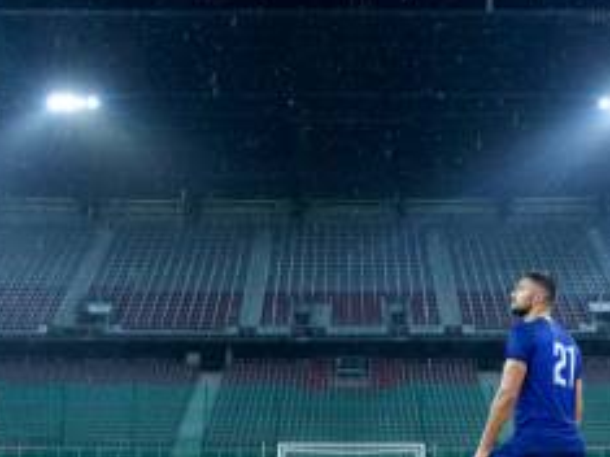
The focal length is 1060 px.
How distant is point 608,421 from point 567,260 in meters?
11.2

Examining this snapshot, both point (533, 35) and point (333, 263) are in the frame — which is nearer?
point (533, 35)

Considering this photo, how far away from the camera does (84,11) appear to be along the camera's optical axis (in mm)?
32683

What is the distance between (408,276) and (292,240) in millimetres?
6181

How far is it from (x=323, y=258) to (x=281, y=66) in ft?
46.6

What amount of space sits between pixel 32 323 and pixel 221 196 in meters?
11.0

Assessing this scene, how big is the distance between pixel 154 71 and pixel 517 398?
33770 millimetres

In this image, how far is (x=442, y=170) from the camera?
4767 cm

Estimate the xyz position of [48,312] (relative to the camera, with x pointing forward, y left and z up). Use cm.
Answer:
(4574, 1086, -352)

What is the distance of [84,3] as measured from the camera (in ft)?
101

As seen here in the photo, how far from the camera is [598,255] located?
1910 inches

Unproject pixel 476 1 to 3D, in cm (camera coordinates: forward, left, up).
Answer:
(3028, -497, 659)

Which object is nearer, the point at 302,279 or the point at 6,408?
the point at 6,408

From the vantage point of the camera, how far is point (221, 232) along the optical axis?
168 feet

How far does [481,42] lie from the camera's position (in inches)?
1398

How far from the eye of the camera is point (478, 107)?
41.6 m

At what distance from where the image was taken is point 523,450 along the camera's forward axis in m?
5.81

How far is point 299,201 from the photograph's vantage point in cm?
5093

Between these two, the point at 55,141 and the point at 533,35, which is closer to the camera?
the point at 533,35

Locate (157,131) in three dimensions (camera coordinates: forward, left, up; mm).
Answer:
(43764, 6065, 4037)

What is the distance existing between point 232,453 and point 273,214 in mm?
17642
